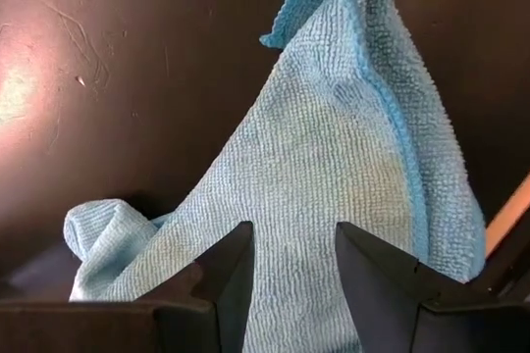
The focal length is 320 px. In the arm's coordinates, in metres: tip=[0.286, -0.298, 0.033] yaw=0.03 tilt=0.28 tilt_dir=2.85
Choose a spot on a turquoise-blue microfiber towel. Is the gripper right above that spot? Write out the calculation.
Turquoise-blue microfiber towel: at (341, 152)
Spot straight below the gripper: (304, 216)
Offset right in the image ≈ 0.012 m
Offset up in the image ≈ 0.026 m
Image right, in the arm's axes = (cos(yaw), sin(yaw)) = (cos(0.03), sin(0.03)) = (1.000, 0.030)
Image up, in the arm's axes = (-sin(yaw), cos(yaw)) = (-0.030, 1.000)
Move = offset right × image right + offset up × image up = 0.012 × (1.000, 0.030) + 0.026 × (-0.030, 1.000) = (0.011, 0.026) m
New position = tip + move = (0.286, -0.298) + (0.011, 0.026) = (0.297, -0.272) m
Distance to move = √(0.011² + 0.026²) = 0.028 m
Lined up (within 0.02 m)? 0.028 ≥ 0.02, so no
